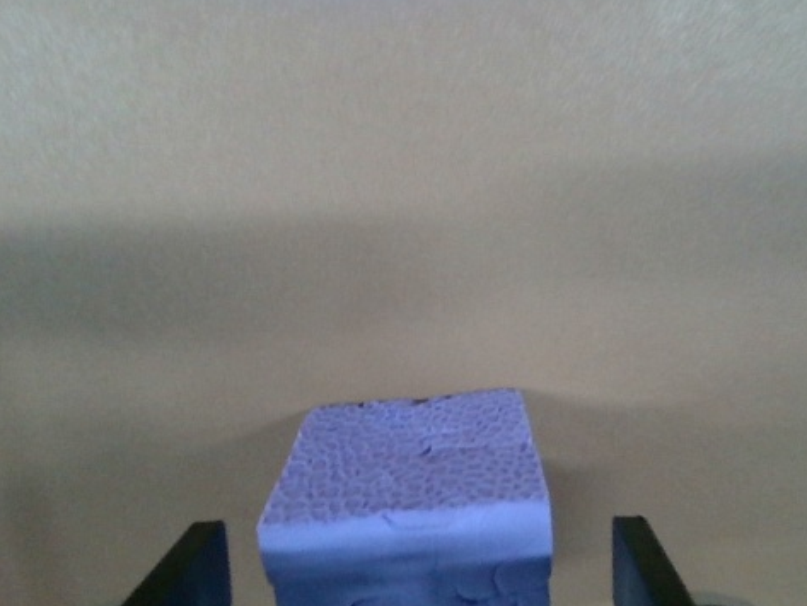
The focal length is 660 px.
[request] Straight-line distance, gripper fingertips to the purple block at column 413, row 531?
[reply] 4.2 centimetres.
